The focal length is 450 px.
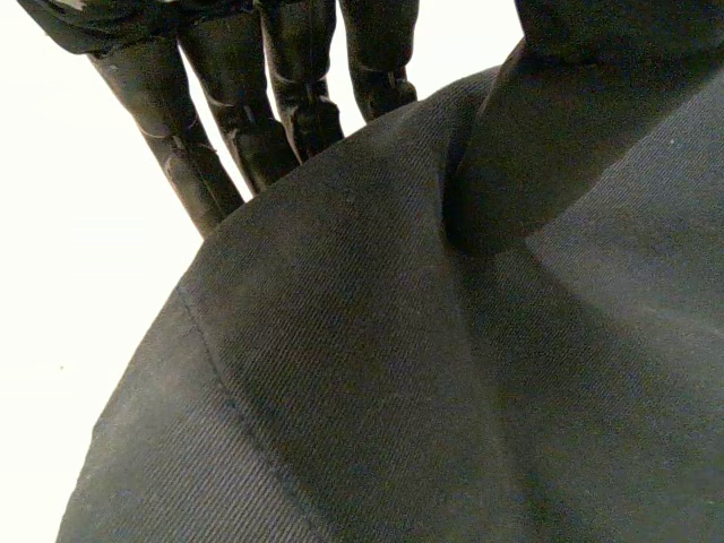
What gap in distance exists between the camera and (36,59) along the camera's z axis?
0.56 m

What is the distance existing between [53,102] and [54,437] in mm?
436

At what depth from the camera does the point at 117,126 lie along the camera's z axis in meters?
0.62

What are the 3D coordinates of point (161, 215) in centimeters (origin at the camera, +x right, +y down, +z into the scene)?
(-29.6, -8.8, 64.8)

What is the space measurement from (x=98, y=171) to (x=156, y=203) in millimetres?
82

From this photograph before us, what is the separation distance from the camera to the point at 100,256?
0.60 meters

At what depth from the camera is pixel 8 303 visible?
545mm

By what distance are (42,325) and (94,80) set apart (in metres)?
0.34

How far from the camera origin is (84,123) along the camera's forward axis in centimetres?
59.3

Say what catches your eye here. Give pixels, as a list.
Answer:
- garment [451,373]

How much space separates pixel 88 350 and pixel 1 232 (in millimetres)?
179

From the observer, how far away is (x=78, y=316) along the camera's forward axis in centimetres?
58.7

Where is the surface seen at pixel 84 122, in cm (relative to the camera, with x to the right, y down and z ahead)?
(-37.6, -20.6, 59.3)

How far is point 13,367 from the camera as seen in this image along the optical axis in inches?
21.53

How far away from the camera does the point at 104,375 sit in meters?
0.60
